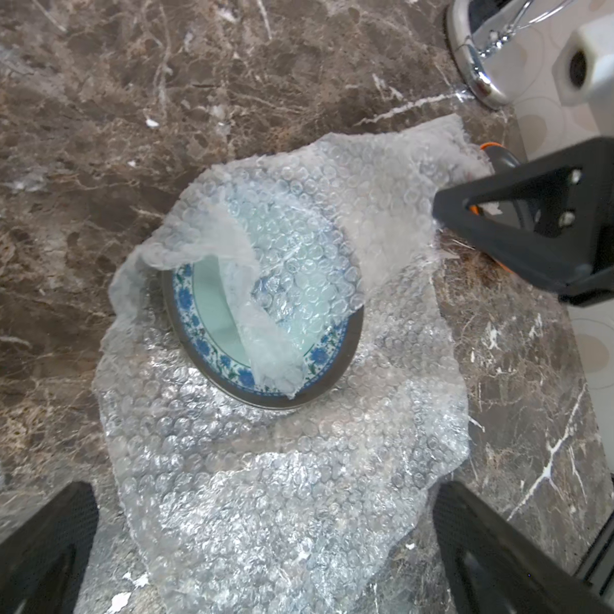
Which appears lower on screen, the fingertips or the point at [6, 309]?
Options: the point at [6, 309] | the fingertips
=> the fingertips
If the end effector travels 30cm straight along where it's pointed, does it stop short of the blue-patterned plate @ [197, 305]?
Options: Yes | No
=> No
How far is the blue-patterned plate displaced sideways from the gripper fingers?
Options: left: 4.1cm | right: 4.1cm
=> left: 4.1cm
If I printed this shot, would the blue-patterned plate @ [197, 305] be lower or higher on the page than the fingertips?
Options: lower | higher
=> higher
